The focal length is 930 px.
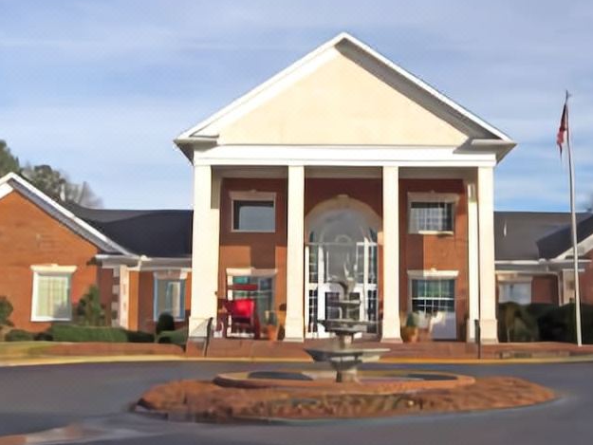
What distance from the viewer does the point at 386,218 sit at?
35504 millimetres

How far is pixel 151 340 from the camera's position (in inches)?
1481

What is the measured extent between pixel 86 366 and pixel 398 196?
15861 mm

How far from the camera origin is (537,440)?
12.0m

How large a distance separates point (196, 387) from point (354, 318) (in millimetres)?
4812

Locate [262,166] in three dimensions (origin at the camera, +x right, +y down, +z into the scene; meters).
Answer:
(-1.33, -2.18, 36.34)

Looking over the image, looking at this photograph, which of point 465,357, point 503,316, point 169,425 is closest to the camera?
point 169,425

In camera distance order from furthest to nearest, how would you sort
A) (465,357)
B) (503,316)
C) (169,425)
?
(503,316)
(465,357)
(169,425)

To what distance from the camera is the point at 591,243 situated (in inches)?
1563

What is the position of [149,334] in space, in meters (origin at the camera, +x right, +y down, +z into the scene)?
(-5.96, 4.53, 38.08)

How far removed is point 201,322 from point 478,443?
2380 cm

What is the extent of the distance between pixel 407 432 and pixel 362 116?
2441cm

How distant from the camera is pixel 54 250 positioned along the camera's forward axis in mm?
39905

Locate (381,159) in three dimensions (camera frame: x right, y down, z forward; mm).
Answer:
(3292, -2414, 35823)

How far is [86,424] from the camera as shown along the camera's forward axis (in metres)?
14.4

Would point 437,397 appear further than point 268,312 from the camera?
No

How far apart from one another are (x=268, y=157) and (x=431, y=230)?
7845 mm

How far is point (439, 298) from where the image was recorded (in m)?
38.3

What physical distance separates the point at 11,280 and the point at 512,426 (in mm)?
30471

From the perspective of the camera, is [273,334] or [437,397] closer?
[437,397]

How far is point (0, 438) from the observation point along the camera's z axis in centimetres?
1297

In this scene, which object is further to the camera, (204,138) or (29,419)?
(204,138)

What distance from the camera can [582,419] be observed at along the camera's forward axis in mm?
14139
